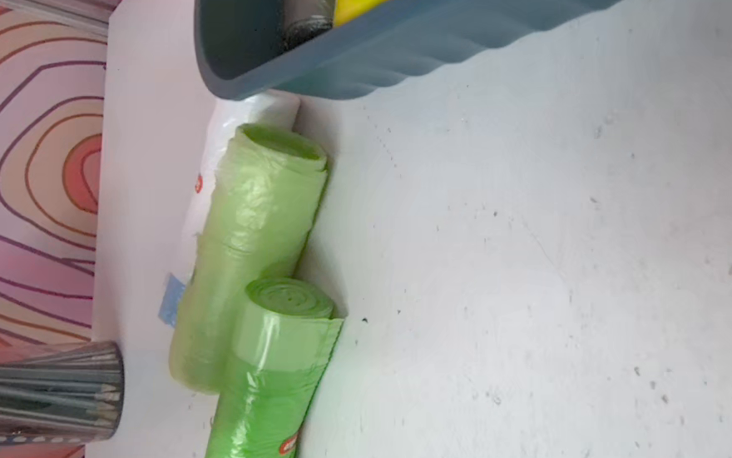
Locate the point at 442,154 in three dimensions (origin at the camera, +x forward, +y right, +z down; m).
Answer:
(0.250, 0.036, -0.031)

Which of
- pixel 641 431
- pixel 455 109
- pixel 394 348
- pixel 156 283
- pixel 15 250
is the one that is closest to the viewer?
pixel 641 431

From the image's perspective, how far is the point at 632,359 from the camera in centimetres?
16.8

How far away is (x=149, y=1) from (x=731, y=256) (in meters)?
0.607

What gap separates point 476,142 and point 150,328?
392 mm

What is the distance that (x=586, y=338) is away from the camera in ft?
0.601

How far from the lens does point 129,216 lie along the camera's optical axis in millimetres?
605

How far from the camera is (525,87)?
0.700ft

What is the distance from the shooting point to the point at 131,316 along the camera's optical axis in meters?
0.579

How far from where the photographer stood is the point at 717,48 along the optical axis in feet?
0.493

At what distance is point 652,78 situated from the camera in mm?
167

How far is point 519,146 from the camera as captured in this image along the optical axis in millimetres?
213

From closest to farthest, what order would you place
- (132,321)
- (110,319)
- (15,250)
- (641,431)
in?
(641,431) → (132,321) → (110,319) → (15,250)

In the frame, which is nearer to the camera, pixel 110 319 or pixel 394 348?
pixel 394 348

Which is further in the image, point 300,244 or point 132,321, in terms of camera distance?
point 132,321

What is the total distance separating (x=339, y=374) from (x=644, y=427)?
172 millimetres

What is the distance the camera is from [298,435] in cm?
32.4

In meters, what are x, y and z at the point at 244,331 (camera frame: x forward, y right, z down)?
(0.297, -0.055, 0.046)

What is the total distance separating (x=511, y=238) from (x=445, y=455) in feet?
0.296

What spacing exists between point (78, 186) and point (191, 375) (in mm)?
476

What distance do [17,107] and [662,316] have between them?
74.4 cm

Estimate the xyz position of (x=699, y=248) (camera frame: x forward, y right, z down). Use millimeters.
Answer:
(152, 101, 6)

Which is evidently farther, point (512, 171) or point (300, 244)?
point (300, 244)
